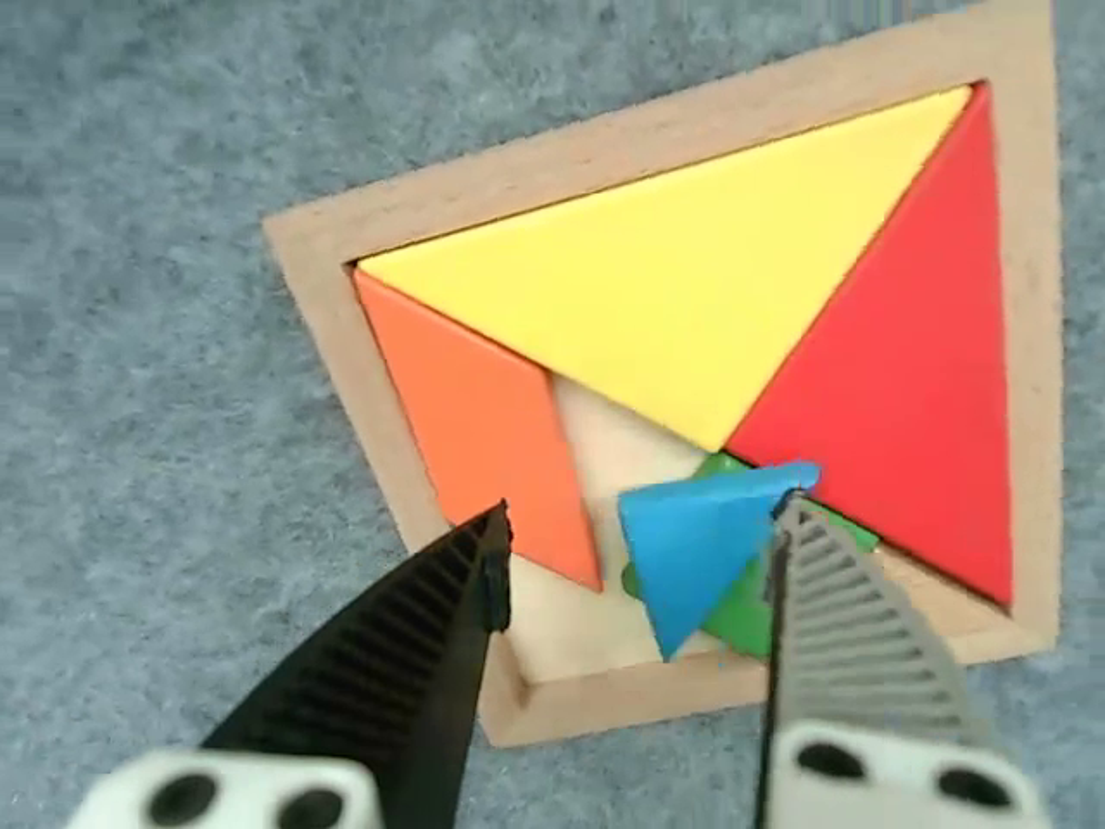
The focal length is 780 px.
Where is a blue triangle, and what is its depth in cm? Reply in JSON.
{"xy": [696, 531], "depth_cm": 13.6}
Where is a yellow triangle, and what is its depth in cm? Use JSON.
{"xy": [665, 289], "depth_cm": 12.4}
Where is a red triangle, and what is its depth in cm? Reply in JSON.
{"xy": [888, 396], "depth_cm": 13.1}
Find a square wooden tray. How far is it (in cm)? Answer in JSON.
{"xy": [995, 42], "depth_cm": 10.8}
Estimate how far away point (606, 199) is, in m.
0.119
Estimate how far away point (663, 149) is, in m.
0.116
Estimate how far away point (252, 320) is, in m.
0.139
